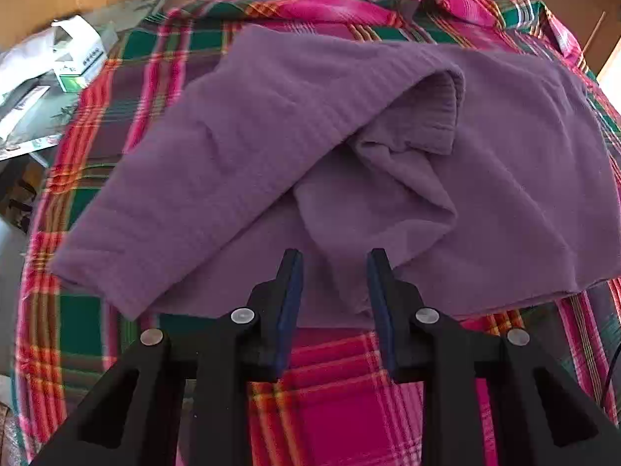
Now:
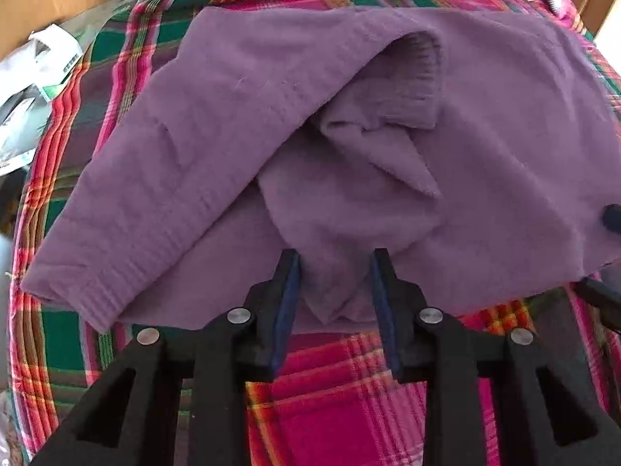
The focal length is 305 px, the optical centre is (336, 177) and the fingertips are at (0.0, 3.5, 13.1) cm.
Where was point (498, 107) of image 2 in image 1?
[505, 138]
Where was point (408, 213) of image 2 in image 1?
[425, 225]
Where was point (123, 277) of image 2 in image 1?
[159, 265]
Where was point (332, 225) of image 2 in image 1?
[358, 232]
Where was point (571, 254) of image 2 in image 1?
[564, 270]
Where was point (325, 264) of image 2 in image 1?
[350, 266]
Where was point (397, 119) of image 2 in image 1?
[419, 144]
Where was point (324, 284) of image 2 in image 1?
[350, 282]
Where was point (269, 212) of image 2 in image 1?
[302, 217]
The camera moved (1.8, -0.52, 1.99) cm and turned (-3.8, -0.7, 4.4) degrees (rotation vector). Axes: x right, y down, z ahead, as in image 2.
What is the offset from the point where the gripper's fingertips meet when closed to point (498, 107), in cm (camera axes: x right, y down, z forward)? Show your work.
In image 1: (505, 138)
Lens distortion: too large to triangulate
Estimated depth ≈ 15.2 cm
Right of the camera ≈ 9.2 cm
Down from the camera ≈ -4.0 cm
From the fingertips = (right, down, depth) - fingertips = (9.2, -4.0, 15.2) - (0.0, 3.5, 13.1) = (9.2, -7.5, 2.1) cm
Would the fingertips close on that exact spot? no
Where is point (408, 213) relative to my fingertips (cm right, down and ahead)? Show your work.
In image 1: (425, 225)
Lens distortion: too large to triangulate
Estimated depth ≈ 13.6 cm
Right of the camera = (x - centre x) × depth / focal length = (408 - 336) × 13.6 / 305 = 3.2 cm
Down from the camera = (y - centre y) × depth / focal length = (213 - 177) × 13.6 / 305 = 1.6 cm
From the fingertips = (right, down, depth) - fingertips = (3.2, 1.6, 13.6) - (0.0, 3.5, 13.1) = (3.2, -1.9, 0.5) cm
Would the fingertips close on that exact spot? maybe
